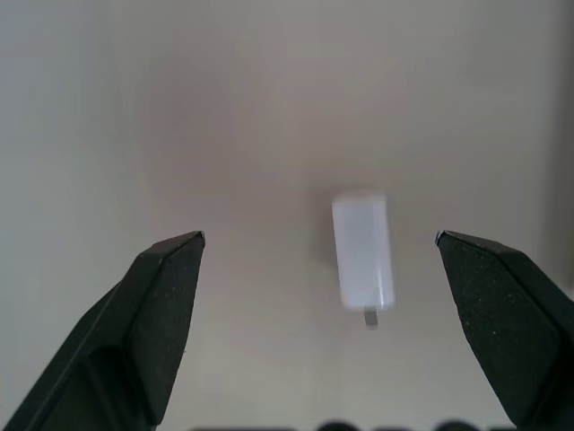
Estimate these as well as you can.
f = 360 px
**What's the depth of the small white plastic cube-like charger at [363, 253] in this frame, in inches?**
5.6

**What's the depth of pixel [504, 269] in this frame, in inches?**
2.8

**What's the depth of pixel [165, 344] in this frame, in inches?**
2.8

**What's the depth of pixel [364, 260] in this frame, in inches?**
5.6

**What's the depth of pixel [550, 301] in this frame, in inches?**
2.5

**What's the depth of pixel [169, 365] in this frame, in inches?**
2.9

